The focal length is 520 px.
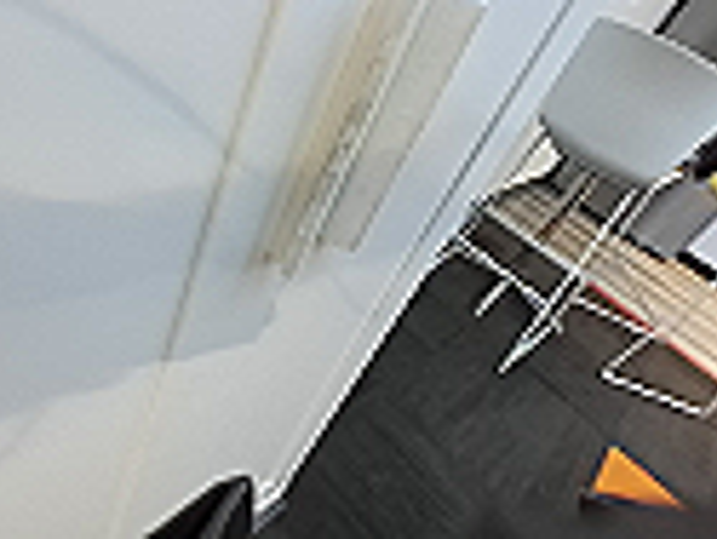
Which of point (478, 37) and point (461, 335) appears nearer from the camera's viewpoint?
point (478, 37)

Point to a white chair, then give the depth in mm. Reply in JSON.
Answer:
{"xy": [633, 106], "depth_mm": 1505}

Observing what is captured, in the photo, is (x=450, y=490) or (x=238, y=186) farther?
(x=450, y=490)

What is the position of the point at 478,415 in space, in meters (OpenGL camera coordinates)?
(0.392, -0.481, -1.715)

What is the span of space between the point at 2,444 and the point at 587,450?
1.86 meters

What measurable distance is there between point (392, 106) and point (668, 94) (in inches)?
54.45

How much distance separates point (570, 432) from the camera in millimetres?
1832

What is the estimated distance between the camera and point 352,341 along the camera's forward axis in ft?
2.56

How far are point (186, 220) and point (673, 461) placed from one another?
2.17 m

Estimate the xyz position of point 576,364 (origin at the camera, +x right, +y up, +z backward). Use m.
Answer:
(0.890, -0.391, -2.185)

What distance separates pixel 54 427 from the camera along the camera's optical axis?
1.125 feet

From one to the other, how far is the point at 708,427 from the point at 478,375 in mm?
1085

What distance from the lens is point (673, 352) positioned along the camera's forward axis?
260.4cm

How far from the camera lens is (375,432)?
1484 millimetres

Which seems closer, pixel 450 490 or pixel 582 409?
pixel 450 490

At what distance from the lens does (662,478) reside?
1.83 m

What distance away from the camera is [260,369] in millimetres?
576

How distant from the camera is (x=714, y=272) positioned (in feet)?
11.66
